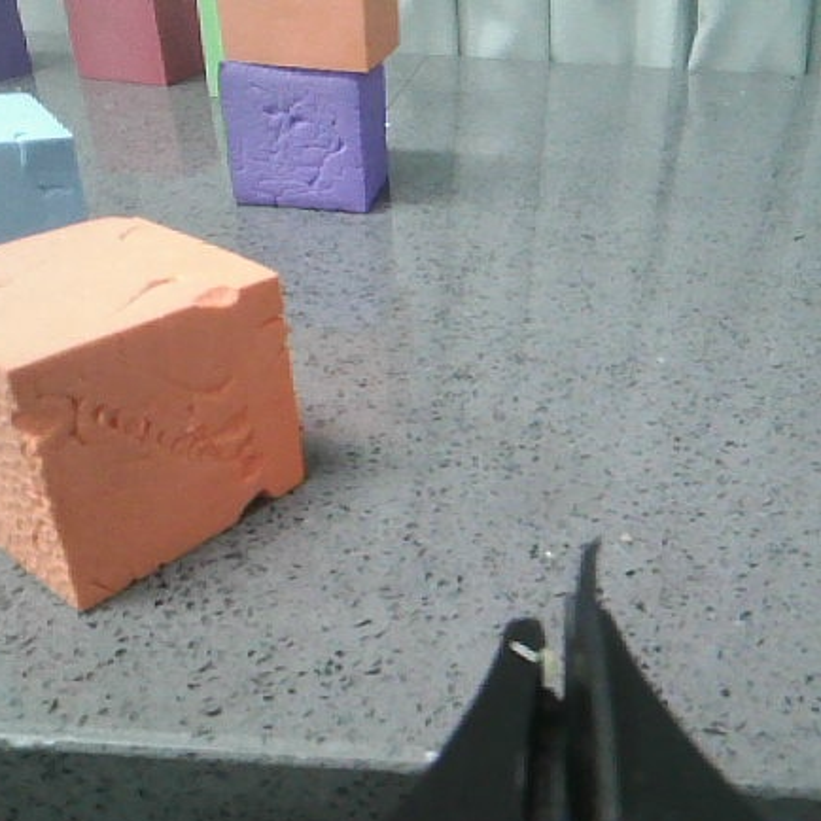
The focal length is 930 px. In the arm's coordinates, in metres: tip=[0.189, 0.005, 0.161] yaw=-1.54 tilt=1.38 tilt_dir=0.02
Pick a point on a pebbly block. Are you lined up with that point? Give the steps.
Pebbly block: at (2, 129)
Spot straight below the gripper: below the image
Gap right in the image: about -0.174 m
Gap up in the image: about 0.221 m
Image right, in the arm's axes = (cos(yaw), sin(yaw)) = (cos(-1.54), sin(-1.54)) = (0.031, -1.000)
Image up, in the arm's axes = (-sin(yaw), cos(yaw)) = (1.000, 0.031)
Move = gap right * image right + gap up * image up = -0.174 * (0.031, -1.000) + 0.221 * (1.000, 0.031) = (0.216, 0.181) m
Target = tip + move = (0.189, 0.005) + (0.216, 0.181) = (0.405, 0.186) m
Distance to move = sqrt(0.216^2 + 0.181^2) = 0.282 m
Lined up (within 0.02 m)? 0.282 >= 0.02, so no
